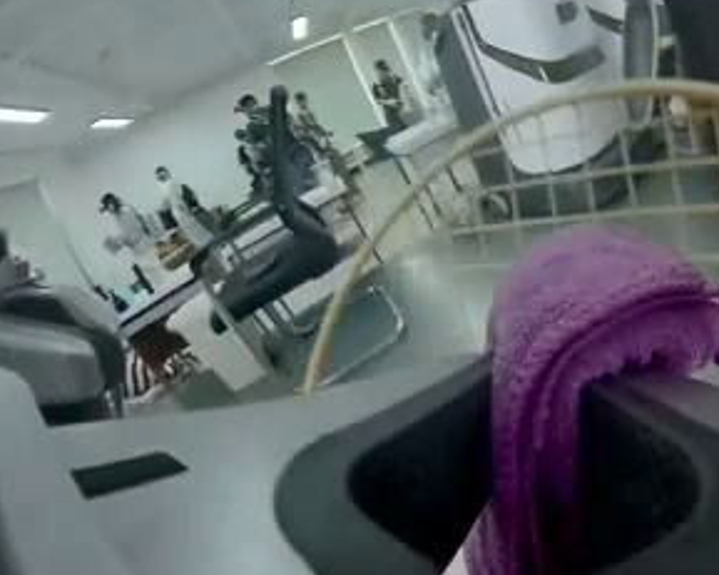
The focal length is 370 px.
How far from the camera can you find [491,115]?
1411mm

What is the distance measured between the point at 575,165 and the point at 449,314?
2.577 ft

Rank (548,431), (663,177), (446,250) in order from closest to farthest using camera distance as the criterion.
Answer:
(548,431), (663,177), (446,250)

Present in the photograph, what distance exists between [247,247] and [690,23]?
7.072 feet

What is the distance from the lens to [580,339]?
77 millimetres

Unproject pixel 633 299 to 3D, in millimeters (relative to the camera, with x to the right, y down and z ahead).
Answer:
(61, 7, 74)

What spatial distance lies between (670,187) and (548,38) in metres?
0.844

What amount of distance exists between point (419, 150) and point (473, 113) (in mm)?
622

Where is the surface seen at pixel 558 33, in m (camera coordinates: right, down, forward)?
(0.684, -0.949, 1.059)

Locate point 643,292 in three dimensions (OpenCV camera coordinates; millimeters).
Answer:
(64, 5, 73)

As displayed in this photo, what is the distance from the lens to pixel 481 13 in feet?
3.769

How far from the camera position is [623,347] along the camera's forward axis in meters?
0.076

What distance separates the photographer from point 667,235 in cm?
101.2

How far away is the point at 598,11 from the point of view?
1.175 m

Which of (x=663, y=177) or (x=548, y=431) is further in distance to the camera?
(x=663, y=177)

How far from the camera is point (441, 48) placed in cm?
145.1

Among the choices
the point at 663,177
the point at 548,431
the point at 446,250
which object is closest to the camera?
the point at 548,431

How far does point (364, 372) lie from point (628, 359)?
1405 mm

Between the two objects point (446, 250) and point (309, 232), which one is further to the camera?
point (446, 250)

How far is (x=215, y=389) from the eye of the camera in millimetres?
2041

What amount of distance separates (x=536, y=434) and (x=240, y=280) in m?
1.484

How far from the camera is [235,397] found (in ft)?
6.105
